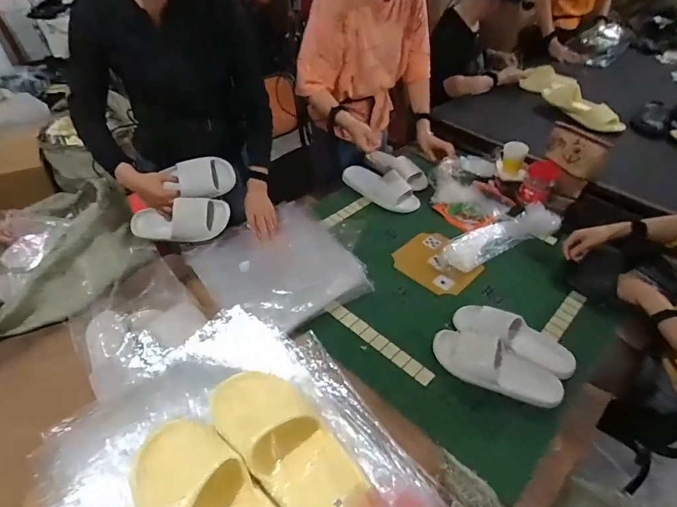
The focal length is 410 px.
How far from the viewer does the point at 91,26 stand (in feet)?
3.300

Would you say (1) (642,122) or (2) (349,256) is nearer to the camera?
(2) (349,256)

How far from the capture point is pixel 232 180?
3.745 ft

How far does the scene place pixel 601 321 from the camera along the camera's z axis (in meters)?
1.096

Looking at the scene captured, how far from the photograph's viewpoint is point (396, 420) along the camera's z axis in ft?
2.633

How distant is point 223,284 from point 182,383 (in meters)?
0.482

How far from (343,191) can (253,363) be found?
34.81 inches

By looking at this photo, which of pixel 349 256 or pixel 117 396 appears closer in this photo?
pixel 117 396

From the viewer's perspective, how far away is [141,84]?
3.629ft

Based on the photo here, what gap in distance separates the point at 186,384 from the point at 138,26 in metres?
0.932

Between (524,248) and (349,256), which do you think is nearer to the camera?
(349,256)

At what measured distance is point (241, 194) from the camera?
49.37 inches

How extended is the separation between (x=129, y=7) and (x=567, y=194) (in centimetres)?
143.2

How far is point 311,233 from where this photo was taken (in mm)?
1185

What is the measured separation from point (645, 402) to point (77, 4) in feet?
5.921

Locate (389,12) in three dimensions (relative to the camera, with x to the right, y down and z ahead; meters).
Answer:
(0.168, -0.800, 1.354)

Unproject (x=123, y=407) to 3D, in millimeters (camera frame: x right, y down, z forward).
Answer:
(-290, 207, 541)

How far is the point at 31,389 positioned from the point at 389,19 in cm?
152.1

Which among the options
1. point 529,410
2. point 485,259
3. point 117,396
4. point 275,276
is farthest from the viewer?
point 485,259

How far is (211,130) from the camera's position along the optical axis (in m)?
1.190

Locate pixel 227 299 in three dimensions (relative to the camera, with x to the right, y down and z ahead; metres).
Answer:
(-0.280, 0.116, 1.016)

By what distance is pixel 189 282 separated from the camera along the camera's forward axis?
1128mm

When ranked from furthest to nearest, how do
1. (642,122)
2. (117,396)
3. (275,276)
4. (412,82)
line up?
(642,122)
(412,82)
(275,276)
(117,396)
